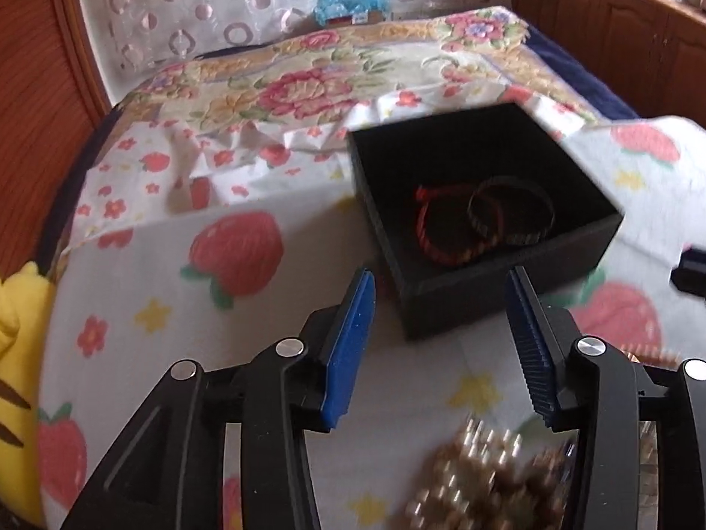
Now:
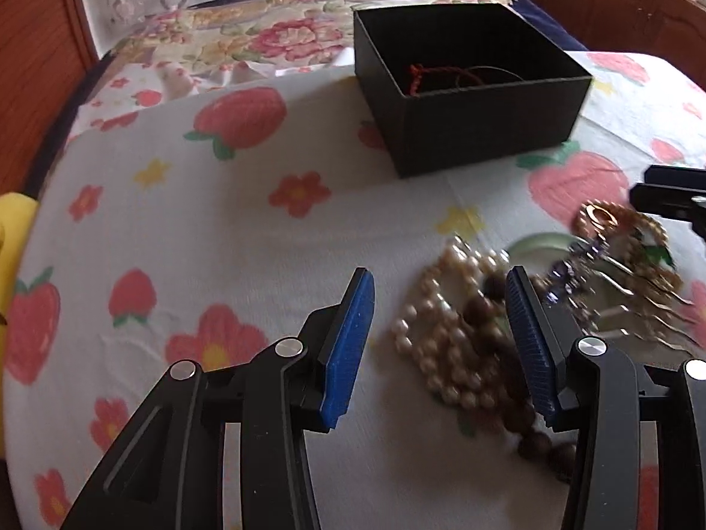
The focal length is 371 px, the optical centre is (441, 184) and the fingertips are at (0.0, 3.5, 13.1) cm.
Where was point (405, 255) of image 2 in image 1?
[416, 432]
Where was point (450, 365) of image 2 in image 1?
out of view
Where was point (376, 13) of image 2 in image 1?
[373, 133]
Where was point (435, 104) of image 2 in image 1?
[441, 295]
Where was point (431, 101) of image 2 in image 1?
[433, 294]
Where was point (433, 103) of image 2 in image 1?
[438, 295]
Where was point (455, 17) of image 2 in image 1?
[464, 125]
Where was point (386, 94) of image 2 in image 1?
[386, 251]
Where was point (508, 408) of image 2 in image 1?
out of view
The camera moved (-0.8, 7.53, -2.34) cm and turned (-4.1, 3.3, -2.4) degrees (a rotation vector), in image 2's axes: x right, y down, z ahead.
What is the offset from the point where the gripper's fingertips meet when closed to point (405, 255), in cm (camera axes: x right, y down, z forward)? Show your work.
Match in image 1: (416, 432)
Lens distortion: too large to triangulate
Estimated depth ≈ 18.2 cm
Right of the camera = (x - centre x) × depth / focal length = (405 - 441) × 18.2 / 371 = -1.8 cm
Down from the camera = (y - centre y) × depth / focal length = (255 - 184) × 18.2 / 371 = 3.5 cm
From the fingertips = (right, down, depth) - fingertips = (-1.8, 3.5, 18.2) - (0.0, 3.5, 13.1) = (-1.8, 0.0, 5.1) cm
Between the fingers? no
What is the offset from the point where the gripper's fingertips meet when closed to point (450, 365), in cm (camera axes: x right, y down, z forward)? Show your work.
Match in image 1: out of view, so can't triangulate
Estimated depth ≈ 13.6 cm
Right of the camera ≈ 0.4 cm
Down from the camera ≈ 7.3 cm
From the fingertips = (right, down, depth) - fingertips = (0.4, 7.3, 13.6) - (0.0, 3.5, 13.1) = (0.4, 3.8, 0.5) cm
Between the fingers? no
